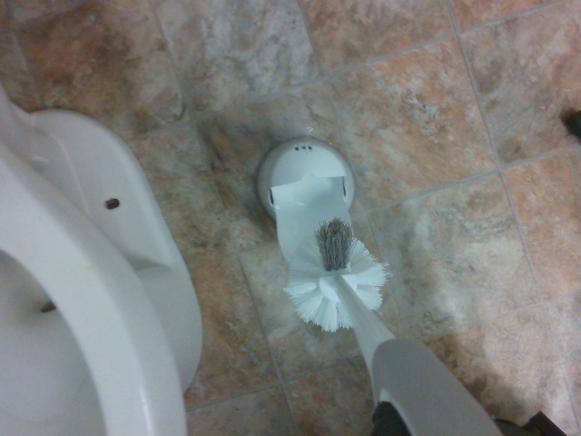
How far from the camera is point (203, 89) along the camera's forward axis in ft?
2.630

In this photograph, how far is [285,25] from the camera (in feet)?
2.622

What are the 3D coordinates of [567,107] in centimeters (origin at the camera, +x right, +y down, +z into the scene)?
(39.8, -14.9, 80.3)

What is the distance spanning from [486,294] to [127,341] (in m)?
0.543

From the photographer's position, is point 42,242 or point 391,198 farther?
point 391,198

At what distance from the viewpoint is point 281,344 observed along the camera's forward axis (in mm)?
817

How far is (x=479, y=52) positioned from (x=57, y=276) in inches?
25.27

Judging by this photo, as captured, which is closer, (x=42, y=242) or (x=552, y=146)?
(x=42, y=242)

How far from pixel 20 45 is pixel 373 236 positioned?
57.9 centimetres

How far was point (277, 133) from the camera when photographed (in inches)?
31.51

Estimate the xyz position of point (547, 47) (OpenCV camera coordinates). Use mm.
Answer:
(368, -235, 801)

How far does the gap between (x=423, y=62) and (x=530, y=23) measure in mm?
166

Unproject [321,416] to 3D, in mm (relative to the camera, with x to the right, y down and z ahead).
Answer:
(43, 305, 821)

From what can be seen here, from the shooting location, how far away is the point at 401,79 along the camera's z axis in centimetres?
79.6

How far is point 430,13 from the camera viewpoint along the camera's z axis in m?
0.792

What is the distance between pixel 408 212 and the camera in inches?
31.47

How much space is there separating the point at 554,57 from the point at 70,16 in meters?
0.700

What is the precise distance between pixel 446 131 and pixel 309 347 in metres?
0.374

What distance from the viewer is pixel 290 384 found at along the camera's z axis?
819 mm

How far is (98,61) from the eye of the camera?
802 millimetres
